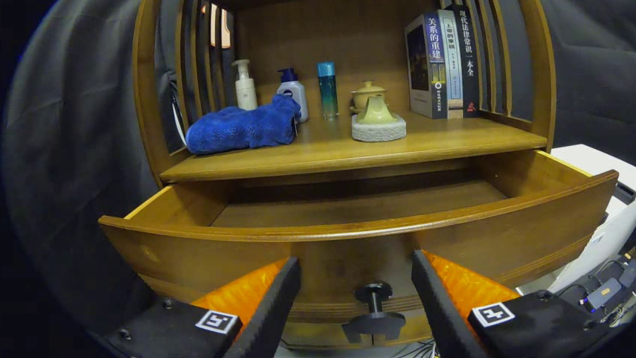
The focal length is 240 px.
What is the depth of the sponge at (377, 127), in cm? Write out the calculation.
Real size ≈ 7.3 cm
Edge pixels: (352, 128), (405, 127)
Size in the image = sqrt((405 - 352)^2 + (128 - 127)^2) = 53 px
Depth = focal length * real size / size in the image = 240 * 7.3 / 53 = 33.1 cm
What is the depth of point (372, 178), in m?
0.485
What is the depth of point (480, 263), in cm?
14.6
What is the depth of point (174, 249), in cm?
13.5
